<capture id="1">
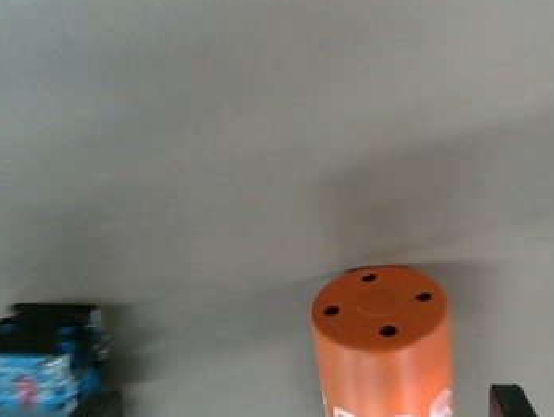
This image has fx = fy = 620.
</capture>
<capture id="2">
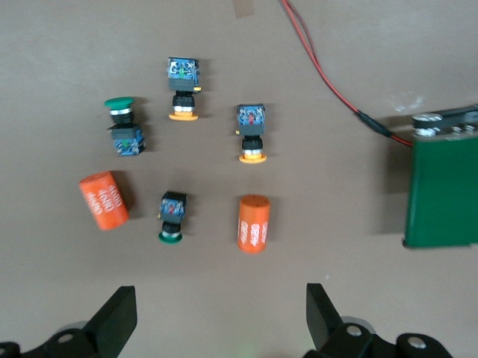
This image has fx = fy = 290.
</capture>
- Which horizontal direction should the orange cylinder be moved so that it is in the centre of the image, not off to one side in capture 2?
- Right
